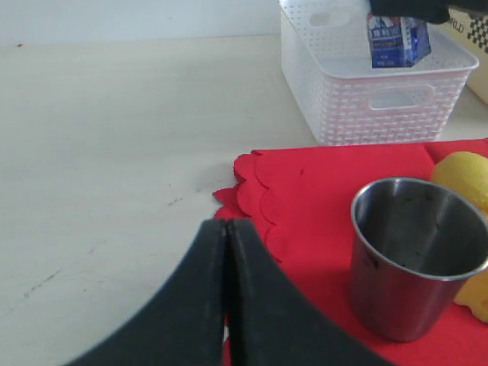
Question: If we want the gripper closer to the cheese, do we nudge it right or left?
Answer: right

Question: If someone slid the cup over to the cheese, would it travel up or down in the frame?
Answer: down

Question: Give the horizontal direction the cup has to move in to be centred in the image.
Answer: left

